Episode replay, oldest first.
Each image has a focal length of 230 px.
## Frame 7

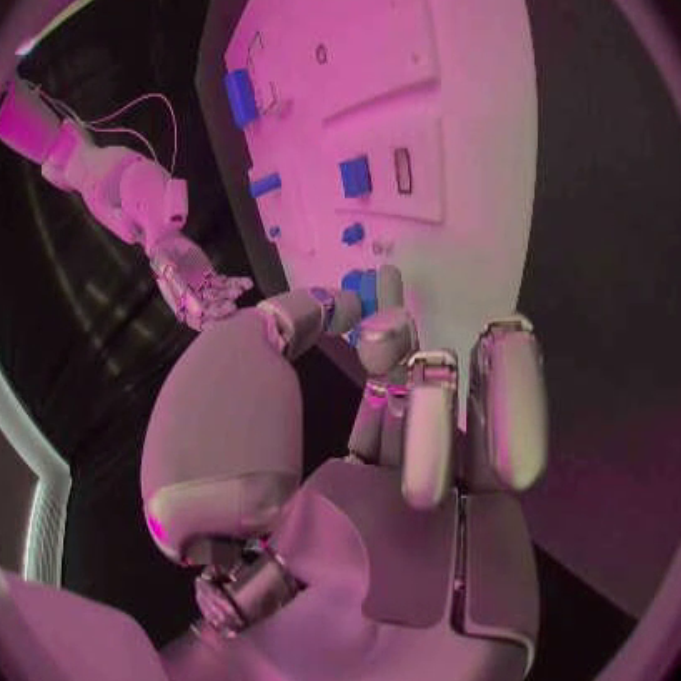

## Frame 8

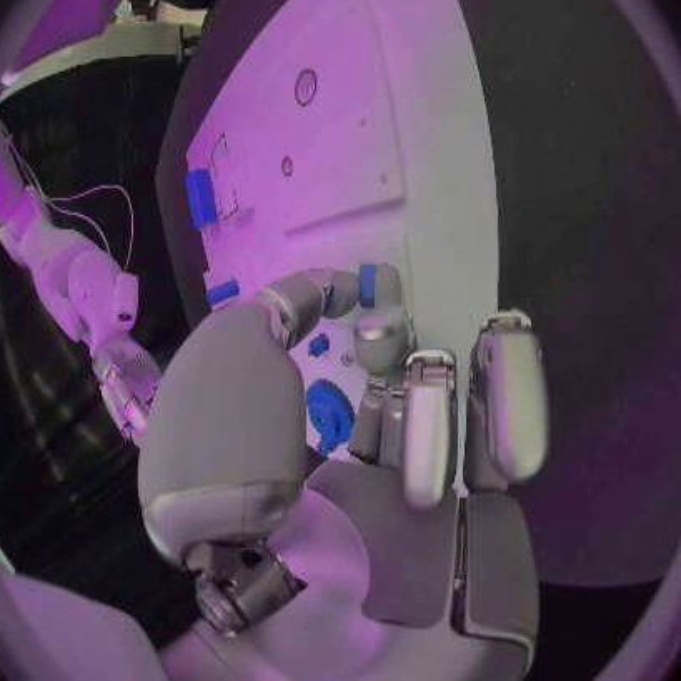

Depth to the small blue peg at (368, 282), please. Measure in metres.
0.134
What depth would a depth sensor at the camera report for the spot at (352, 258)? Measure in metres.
0.152
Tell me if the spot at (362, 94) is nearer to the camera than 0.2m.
yes
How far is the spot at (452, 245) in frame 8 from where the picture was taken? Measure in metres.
0.116
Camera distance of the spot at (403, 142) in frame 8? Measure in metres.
0.109
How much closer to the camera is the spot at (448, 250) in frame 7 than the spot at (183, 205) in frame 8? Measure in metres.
0.201
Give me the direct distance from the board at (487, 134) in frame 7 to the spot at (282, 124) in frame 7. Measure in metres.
0.213
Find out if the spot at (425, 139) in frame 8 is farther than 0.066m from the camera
yes
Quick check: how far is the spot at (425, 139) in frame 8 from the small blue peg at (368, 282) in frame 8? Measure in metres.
0.075
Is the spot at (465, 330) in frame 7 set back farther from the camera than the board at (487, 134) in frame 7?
yes
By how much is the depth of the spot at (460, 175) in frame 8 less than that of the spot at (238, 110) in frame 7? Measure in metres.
0.111
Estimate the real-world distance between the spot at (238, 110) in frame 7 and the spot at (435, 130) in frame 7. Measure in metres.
0.251
